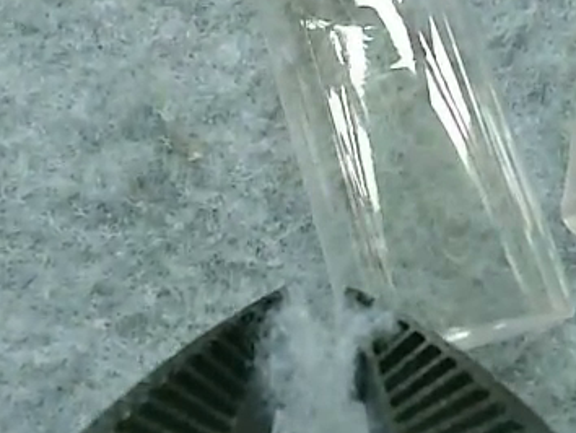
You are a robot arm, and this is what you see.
- How far is the spot at pixel 479,417 from me, looking through this camera?
- 97 millimetres
- Say the depth of the spot at pixel 482,310.
- 156 millimetres
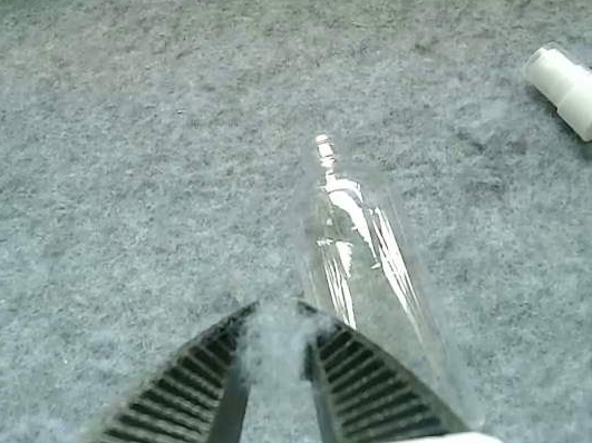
- How far is the spot at pixel 407,215 from me, looking through this camera?
- 204 millimetres
- Say the depth of the spot at pixel 554,147.
- 213 millimetres
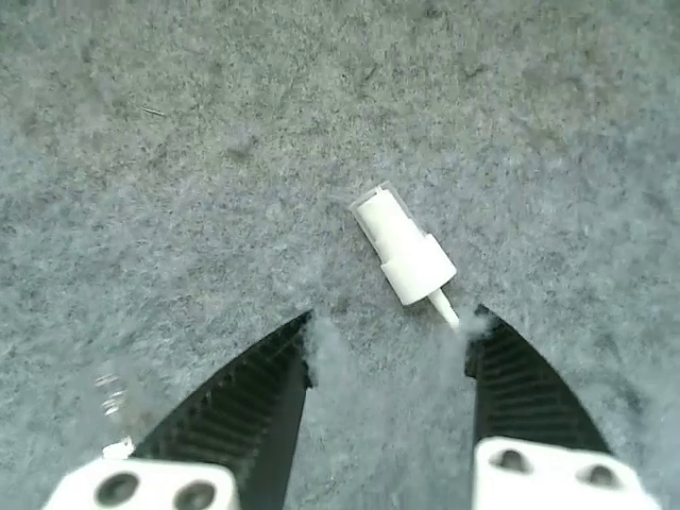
- How far is the spot at pixel 100,451 from me, looking through this camera?
- 179 millimetres
- Say the depth of the spot at pixel 92,208.
- 180 millimetres
